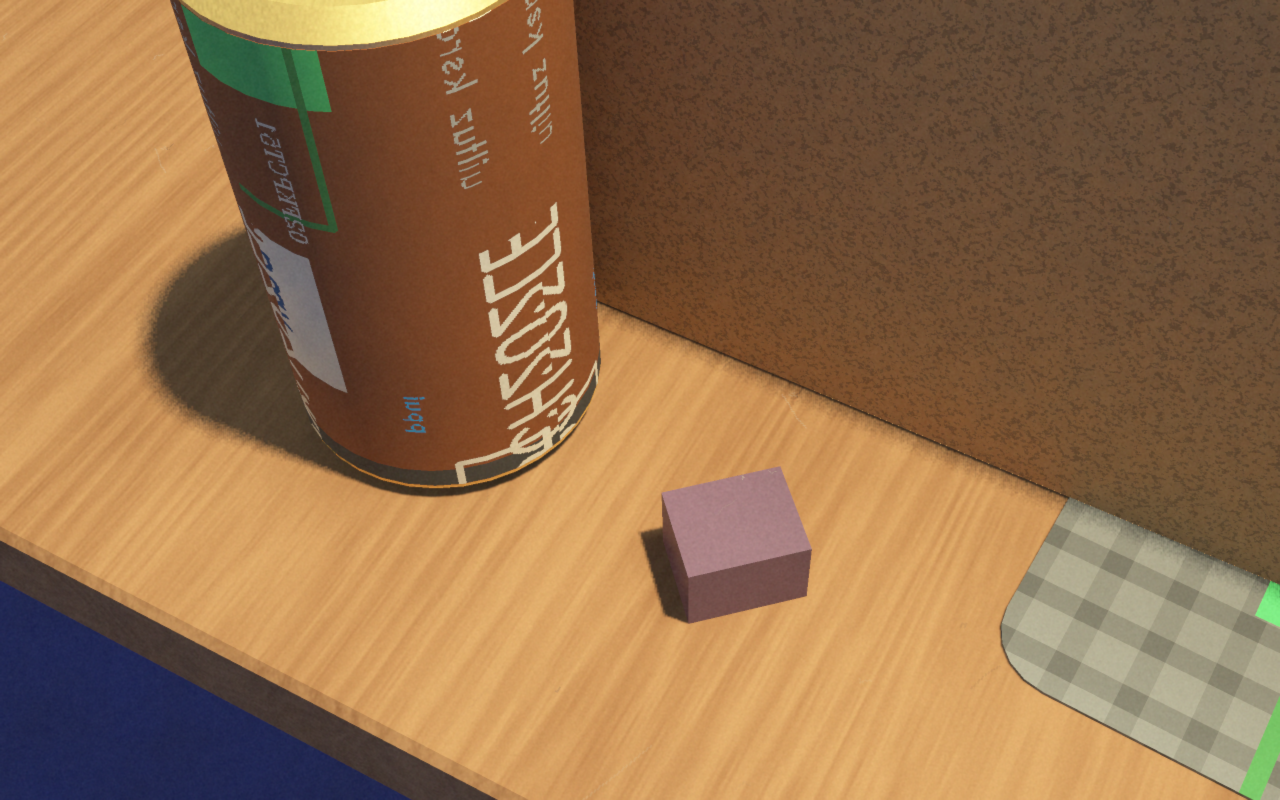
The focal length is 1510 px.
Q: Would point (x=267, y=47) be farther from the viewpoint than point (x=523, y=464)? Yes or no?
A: no
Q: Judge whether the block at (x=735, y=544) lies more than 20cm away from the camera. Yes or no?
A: yes
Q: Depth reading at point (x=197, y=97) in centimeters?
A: 39.8
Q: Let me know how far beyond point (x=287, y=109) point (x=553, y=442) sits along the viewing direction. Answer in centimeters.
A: 8.2
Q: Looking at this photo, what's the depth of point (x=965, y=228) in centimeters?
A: 27.2
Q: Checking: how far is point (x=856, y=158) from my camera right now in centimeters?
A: 27.4
